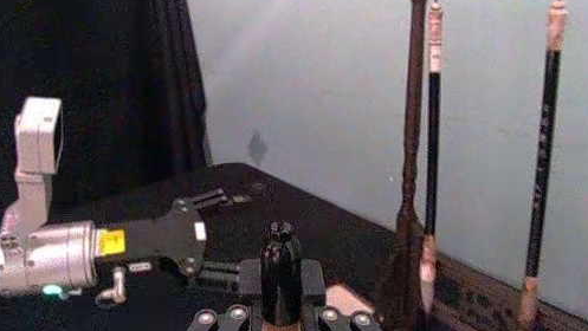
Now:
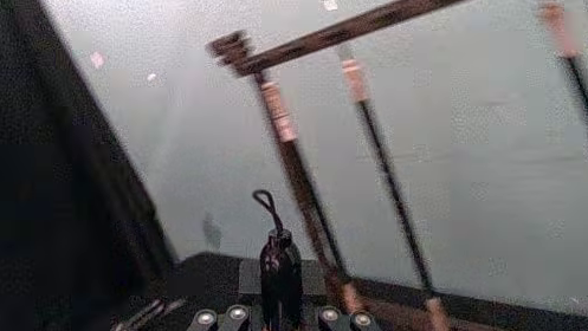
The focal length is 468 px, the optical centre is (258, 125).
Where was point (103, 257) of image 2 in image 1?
[143, 137]
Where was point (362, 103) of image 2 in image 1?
[556, 54]
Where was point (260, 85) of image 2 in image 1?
[418, 5]
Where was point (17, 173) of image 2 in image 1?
[87, 29]
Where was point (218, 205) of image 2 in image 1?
[275, 123]
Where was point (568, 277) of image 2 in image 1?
out of view
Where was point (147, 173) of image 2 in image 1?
[209, 70]
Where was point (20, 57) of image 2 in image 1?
out of view
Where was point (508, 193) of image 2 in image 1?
out of view
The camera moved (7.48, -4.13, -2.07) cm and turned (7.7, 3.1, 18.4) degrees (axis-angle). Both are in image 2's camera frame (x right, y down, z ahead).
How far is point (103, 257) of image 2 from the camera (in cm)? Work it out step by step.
Match in image 1: (143, 137)
Lens distortion: small
With the camera's turn undone = (143, 137) rotated by (-7.7, -3.1, -18.4) degrees = (134, 241)
Disparity in x = 134 - 103 = 31 px
Pixels from centre = 134 - 258 = -124 px
Depth = (focal length × move right - pixels from centre × move ahead) / disparity = (468 × 7.48 - (-124) × (-2.07)) / 31 = (3500.64 - 256.68) / 31 = 3243.96 / 31 = 104.6 cm
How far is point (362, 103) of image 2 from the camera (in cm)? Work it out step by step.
Match in image 1: (556, 54)
Lens distortion: small
With the camera's turn undone = (556, 54) rotated by (-7.7, -3.1, -18.4) degrees = (490, 36)
Disparity in x = 490 - 362 = 128 px
Pixels from centre = 490 - 258 = 232 px
Depth = (focal length × move right - pixels from centre × move ahead) / disparity = (468 × 7.48 - 232 × (-2.07)) / 128 = (3500.64 - (-480.24)) / 128 = 3980.88 / 128 = 31.1 cm
